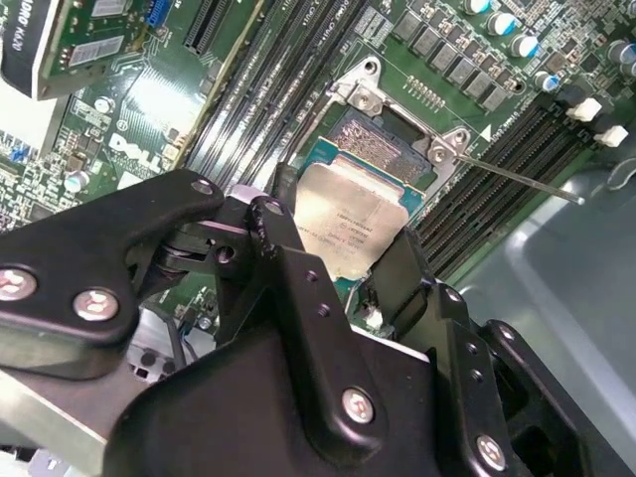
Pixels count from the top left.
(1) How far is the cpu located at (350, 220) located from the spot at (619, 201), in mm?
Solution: roughly 135 millimeters
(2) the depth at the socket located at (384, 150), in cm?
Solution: Approximately 19.2 centimeters.
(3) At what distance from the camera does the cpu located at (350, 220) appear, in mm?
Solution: Depth: 145 millimeters.
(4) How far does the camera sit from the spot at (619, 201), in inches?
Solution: Around 7.2 inches.
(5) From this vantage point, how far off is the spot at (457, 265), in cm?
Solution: Looks like 23.4 centimeters.
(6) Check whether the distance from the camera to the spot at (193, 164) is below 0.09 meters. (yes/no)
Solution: no
